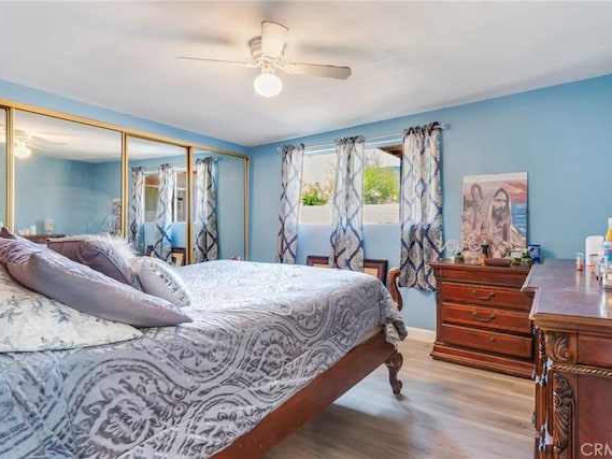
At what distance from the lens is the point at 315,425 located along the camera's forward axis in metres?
2.12

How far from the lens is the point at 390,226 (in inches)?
153

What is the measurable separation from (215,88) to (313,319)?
228 cm

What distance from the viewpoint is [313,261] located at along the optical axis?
14.5 ft

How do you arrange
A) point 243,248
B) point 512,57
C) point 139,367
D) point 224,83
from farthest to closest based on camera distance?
point 243,248 → point 224,83 → point 512,57 → point 139,367

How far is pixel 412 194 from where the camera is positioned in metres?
3.65

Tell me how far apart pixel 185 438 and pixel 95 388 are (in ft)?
1.10

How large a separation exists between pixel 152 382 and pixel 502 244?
3.14m

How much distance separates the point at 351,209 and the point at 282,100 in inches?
57.9

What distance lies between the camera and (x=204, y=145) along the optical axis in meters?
4.60

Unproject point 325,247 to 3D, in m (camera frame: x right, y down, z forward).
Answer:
(0.26, 0.24, 4.38)

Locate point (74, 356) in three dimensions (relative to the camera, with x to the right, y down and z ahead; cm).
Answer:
(-62, 34, 94)

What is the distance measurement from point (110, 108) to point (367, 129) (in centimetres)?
275

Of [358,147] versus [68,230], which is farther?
[358,147]

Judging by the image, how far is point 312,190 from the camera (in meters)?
4.56

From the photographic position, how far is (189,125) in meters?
4.15

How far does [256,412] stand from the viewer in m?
1.33

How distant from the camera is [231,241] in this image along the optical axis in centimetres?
495

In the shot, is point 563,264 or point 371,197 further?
point 371,197

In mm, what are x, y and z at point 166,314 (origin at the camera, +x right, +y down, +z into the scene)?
(-481, 294, 1196)

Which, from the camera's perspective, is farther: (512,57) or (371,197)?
(371,197)

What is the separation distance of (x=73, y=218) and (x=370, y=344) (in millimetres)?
3066

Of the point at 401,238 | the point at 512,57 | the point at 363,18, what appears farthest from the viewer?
the point at 401,238
